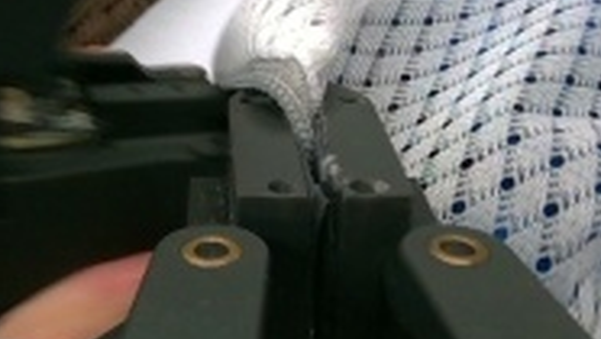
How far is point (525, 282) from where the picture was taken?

71 mm.

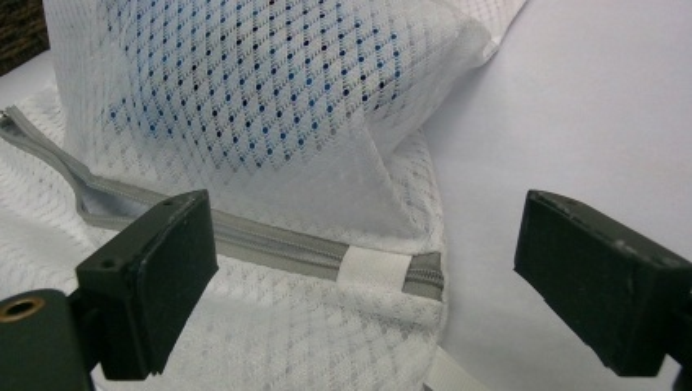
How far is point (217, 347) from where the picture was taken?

125 mm.

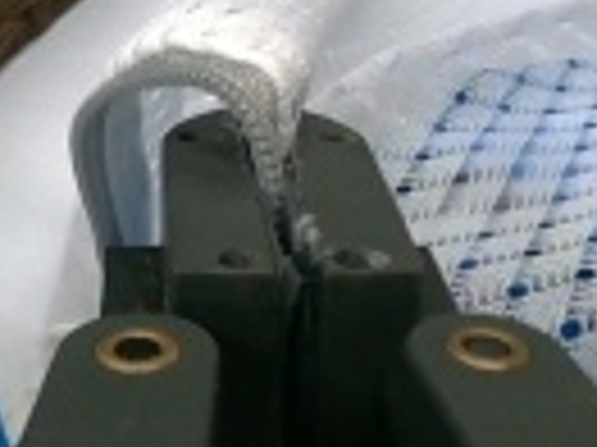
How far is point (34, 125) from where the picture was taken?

303 mm.

